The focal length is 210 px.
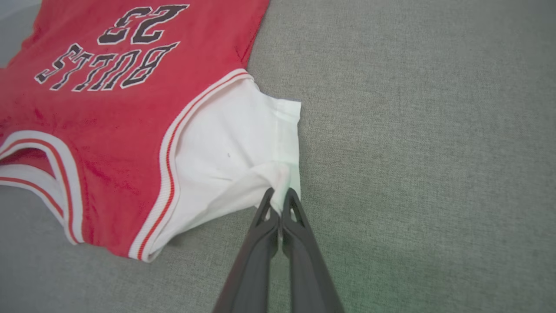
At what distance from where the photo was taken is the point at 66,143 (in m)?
0.171

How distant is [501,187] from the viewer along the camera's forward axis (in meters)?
0.126

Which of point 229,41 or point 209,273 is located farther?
point 229,41

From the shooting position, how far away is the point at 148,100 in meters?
0.178

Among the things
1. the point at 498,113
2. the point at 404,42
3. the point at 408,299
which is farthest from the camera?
the point at 404,42

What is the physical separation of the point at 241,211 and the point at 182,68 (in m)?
0.146

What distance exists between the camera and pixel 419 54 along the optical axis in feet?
0.573

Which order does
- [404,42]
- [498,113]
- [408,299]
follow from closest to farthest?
[408,299]
[498,113]
[404,42]

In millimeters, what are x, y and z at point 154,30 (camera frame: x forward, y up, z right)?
(223, 154, -134)

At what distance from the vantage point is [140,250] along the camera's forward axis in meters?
0.134

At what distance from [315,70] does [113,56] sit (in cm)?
20.8

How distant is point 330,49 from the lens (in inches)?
7.48

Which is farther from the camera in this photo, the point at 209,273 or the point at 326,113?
the point at 326,113

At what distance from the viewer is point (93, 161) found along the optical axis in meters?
0.164

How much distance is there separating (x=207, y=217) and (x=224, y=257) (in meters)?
0.028

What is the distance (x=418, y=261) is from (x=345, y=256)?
0.041 meters

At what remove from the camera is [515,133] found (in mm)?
138

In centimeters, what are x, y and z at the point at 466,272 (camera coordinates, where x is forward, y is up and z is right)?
(11.4, -5.5, 10.3)

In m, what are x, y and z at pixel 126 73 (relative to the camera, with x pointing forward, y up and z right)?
(0.197, 0.095, -0.145)

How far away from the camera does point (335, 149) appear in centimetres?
14.9

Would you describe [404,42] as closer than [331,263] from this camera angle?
No

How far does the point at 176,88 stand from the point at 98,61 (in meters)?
0.115

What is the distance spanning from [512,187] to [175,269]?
215 millimetres
